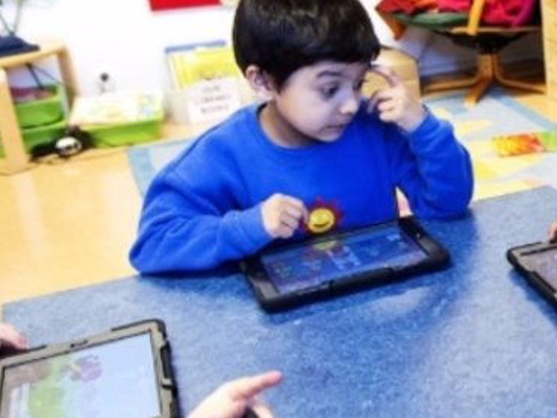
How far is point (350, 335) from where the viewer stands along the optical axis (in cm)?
103

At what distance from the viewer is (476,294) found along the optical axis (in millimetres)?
1082

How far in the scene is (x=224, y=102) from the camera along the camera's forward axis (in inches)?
174

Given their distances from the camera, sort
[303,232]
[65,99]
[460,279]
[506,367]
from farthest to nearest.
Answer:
1. [65,99]
2. [303,232]
3. [460,279]
4. [506,367]

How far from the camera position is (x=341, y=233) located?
130cm

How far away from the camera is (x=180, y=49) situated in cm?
454

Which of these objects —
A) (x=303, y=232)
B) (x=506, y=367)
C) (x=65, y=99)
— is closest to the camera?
(x=506, y=367)

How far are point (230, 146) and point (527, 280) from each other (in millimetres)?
571

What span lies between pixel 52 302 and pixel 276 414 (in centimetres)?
48

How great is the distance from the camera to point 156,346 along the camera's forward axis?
1040 millimetres

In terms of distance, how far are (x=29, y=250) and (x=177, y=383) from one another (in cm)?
236

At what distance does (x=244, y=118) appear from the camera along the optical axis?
1.51 m

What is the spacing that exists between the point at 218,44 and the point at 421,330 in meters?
3.72

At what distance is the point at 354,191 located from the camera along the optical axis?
1.47m

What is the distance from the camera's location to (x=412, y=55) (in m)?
4.80

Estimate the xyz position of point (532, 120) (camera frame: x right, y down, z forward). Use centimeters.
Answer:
(110, -39, 393)

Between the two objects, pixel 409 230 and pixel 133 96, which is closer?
pixel 409 230

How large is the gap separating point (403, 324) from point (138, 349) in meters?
0.30

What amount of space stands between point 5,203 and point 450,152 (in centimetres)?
263

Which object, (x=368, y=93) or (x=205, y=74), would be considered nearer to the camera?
(x=368, y=93)

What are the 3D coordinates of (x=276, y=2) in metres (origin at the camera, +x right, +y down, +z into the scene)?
(0.00, -0.32, 1.45)

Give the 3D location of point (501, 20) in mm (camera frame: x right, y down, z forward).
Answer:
(1007, -849, 4108)
